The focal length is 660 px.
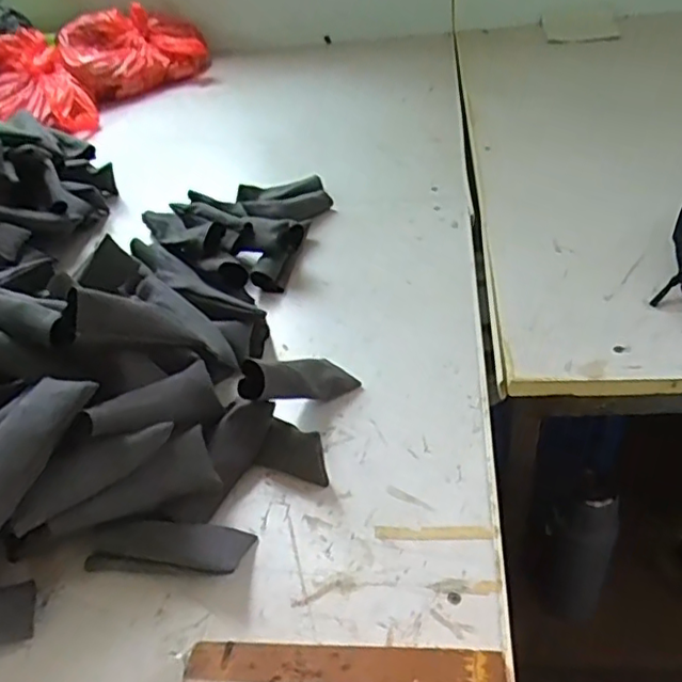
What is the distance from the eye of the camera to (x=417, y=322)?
58.9 cm

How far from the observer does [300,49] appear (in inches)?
47.79

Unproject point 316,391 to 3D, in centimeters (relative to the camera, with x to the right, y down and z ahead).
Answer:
(-1.8, 3.9, 50.6)

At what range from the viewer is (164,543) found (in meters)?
0.420

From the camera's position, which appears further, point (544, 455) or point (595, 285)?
point (544, 455)

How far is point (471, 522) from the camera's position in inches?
16.91

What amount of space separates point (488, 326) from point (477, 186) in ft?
0.768

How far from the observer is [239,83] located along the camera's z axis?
3.620 feet

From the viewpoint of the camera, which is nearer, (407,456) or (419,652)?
(419,652)

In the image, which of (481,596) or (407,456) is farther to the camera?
(407,456)

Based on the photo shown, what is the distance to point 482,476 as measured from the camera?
45.6 centimetres

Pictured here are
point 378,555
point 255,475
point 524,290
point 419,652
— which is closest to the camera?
point 419,652

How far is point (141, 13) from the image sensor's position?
111.3 cm

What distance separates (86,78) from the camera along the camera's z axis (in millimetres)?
1044

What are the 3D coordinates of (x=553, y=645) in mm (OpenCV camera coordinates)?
(315, 451, 952)

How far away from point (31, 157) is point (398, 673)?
2.136 feet

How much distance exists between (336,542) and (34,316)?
25.2cm

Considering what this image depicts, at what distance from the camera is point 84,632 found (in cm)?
40.7

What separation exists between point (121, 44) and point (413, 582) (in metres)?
1.022

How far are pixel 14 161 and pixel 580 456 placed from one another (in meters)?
0.723

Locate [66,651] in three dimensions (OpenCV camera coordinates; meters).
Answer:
(-0.165, 0.188, 0.400)

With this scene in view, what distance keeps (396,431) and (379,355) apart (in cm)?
8.2

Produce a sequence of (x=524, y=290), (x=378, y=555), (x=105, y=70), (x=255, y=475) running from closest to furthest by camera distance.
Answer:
(x=378, y=555) → (x=255, y=475) → (x=524, y=290) → (x=105, y=70)
